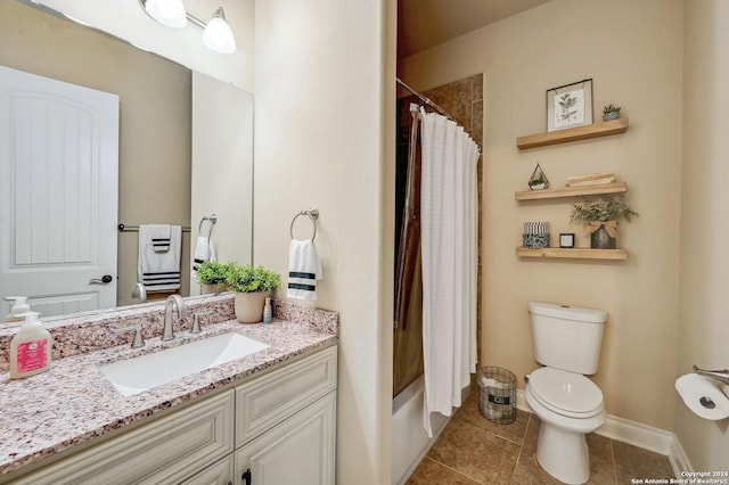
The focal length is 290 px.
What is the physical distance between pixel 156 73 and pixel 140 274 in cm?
87

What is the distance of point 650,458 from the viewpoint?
1635mm

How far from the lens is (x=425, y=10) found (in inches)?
82.4

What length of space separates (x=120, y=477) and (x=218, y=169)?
1.25 m

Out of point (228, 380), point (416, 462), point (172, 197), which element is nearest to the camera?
point (228, 380)

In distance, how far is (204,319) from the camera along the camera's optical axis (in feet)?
4.42

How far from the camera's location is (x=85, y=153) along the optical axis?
1.07 meters

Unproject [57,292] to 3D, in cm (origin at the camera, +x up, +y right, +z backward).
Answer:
(-18, -109, -103)

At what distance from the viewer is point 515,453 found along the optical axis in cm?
167

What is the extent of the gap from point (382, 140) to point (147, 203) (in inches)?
40.5

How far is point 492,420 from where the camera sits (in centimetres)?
197

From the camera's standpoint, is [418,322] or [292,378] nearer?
[292,378]

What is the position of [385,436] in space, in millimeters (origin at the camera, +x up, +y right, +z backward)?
(-796, 86, -1188)

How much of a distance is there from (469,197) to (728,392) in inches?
53.7

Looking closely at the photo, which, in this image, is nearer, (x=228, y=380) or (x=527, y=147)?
(x=228, y=380)

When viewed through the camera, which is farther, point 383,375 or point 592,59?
point 592,59

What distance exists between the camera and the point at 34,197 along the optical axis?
97 cm

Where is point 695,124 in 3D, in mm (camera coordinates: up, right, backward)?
(594, 1666, -1460)

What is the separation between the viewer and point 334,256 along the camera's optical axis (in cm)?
129

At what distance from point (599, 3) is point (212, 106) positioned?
2457 millimetres

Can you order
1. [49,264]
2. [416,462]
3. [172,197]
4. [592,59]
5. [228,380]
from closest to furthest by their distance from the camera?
[228,380], [49,264], [172,197], [416,462], [592,59]

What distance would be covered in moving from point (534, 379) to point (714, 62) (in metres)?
1.74

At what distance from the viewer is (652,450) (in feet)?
5.55
